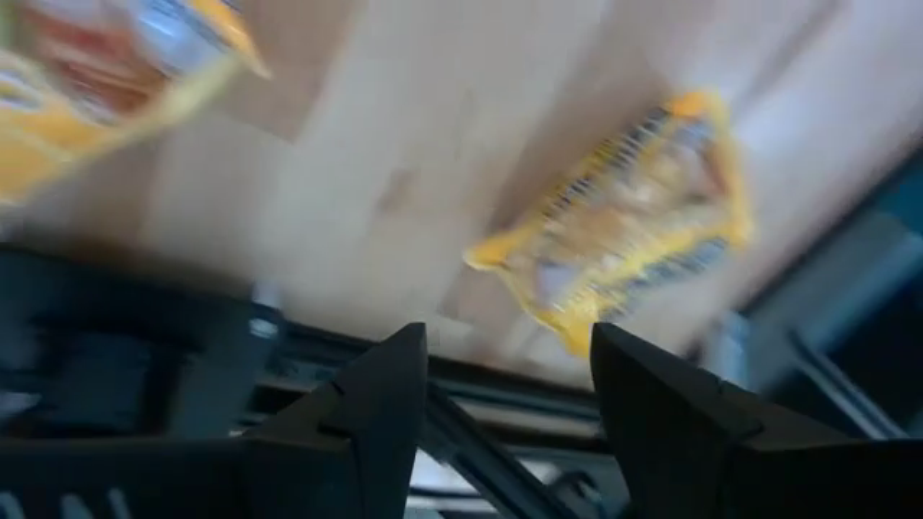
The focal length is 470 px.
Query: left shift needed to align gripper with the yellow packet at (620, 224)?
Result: No
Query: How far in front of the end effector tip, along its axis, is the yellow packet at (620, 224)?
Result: Around 4.4 in to go.
